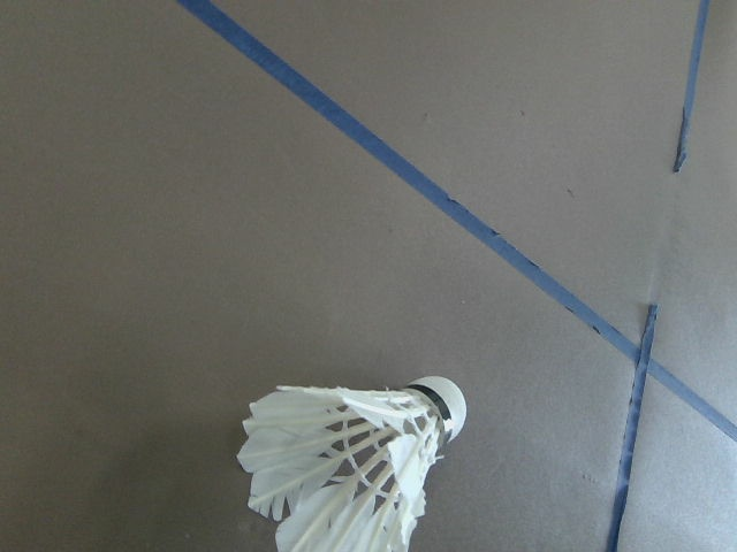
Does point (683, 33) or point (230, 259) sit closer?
point (230, 259)

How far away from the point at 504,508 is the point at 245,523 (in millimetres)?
126

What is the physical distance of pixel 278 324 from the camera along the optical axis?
21.0 centimetres

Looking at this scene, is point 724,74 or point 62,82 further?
point 724,74

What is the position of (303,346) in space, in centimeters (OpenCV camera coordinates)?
(-2.6, 2.4, 21.4)

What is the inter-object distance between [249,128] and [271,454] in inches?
5.03

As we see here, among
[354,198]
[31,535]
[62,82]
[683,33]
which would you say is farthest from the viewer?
[683,33]

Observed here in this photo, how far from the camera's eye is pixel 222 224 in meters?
0.206

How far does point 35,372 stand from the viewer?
0.165 m

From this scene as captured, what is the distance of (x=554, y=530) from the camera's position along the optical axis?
26.8 cm

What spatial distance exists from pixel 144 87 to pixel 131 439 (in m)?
0.125

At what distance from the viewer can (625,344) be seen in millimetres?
329

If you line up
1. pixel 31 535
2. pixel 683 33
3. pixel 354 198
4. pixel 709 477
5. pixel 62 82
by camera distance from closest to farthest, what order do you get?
pixel 31 535, pixel 62 82, pixel 354 198, pixel 709 477, pixel 683 33

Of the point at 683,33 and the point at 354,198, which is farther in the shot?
the point at 683,33

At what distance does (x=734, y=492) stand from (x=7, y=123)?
453 mm

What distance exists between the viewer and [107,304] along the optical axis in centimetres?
18.0

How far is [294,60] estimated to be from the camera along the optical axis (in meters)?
0.236

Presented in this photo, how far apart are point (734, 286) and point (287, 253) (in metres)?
0.374

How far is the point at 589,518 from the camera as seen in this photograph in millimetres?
284

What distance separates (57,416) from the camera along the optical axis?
166 mm

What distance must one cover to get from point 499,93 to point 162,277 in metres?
0.215

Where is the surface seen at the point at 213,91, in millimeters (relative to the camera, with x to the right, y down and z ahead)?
(-61, -77, 213)

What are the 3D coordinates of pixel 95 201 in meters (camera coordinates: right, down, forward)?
(-0.092, -0.029, 0.183)
